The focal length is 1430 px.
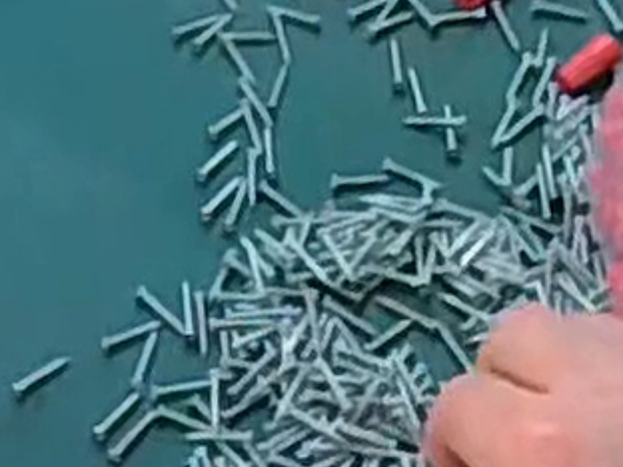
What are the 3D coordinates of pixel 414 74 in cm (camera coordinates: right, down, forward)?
(3.5, -5.5, 50.7)

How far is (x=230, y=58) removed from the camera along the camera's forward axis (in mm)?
498

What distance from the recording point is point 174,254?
460mm

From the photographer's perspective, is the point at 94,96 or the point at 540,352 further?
the point at 94,96

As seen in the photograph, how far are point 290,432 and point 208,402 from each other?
0.086 ft

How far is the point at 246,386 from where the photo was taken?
0.442 m

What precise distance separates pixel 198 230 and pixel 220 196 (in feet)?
0.048

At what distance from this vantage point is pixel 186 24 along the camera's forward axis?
1.645 feet

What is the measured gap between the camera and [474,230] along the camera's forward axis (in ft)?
1.572

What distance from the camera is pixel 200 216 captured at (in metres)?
0.468

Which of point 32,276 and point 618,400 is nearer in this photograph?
point 618,400

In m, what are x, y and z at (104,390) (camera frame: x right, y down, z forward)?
(-0.063, 0.048, 0.436)

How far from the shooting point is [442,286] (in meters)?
0.469

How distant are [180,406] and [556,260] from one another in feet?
0.433

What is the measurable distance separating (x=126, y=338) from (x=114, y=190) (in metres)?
0.053

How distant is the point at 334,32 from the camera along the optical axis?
51.0 centimetres

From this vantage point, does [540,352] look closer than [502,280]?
Yes

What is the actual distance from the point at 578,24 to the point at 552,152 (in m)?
0.059

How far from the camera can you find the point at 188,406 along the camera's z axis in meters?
0.438

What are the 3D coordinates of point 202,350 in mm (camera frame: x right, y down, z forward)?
(-34, 36, 446)

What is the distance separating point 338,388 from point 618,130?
0.128 m
